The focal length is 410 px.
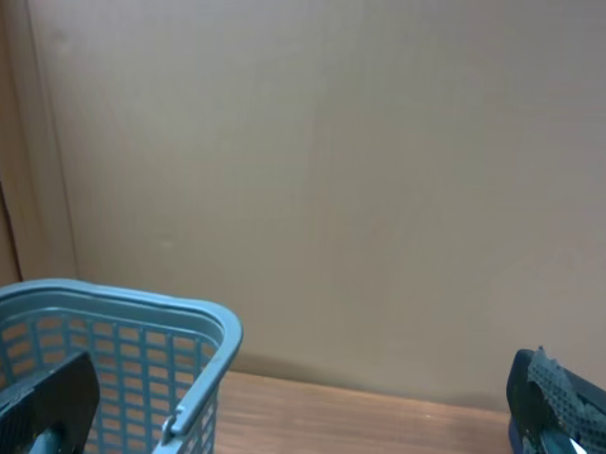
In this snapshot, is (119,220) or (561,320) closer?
(561,320)

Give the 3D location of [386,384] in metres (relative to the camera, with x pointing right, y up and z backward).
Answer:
(0.149, -0.278, -0.722)

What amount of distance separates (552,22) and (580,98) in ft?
0.33

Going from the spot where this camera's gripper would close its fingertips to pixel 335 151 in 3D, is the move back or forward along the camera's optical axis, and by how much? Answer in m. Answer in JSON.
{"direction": "forward", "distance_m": 0.503}

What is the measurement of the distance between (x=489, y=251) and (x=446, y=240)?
0.07 metres

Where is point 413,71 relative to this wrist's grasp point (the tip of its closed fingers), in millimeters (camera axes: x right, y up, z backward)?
(146, 240, -444)

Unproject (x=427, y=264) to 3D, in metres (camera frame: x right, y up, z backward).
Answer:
(0.192, -0.057, -0.631)

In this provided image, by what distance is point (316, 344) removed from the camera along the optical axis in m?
0.72

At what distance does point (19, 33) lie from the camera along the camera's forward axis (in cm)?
60.2

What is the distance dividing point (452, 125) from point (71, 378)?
1.829ft

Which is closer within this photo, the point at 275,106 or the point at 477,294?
the point at 275,106

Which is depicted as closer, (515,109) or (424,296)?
(515,109)

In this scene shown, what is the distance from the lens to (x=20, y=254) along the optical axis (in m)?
0.64

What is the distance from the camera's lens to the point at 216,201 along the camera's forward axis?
66.3cm

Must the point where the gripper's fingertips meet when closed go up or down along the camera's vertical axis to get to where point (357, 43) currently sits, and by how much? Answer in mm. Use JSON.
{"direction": "up", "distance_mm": 277}

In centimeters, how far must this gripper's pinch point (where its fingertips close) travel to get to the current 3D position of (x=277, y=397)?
66.8

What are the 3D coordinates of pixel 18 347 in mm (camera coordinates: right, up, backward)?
(-342, -145, -490)

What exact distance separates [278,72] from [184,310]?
346mm

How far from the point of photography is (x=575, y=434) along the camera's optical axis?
0.07m

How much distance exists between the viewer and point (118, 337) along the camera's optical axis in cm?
49.1

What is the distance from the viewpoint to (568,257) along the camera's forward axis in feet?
1.93

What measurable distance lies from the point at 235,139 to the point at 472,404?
0.60 m

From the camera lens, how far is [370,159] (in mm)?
591

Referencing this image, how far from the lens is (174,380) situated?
0.49m

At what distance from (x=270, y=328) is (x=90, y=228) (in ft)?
1.21

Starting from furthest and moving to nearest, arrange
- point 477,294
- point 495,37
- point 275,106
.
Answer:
point 477,294 → point 275,106 → point 495,37

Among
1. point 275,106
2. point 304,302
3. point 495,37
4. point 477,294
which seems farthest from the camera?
point 304,302
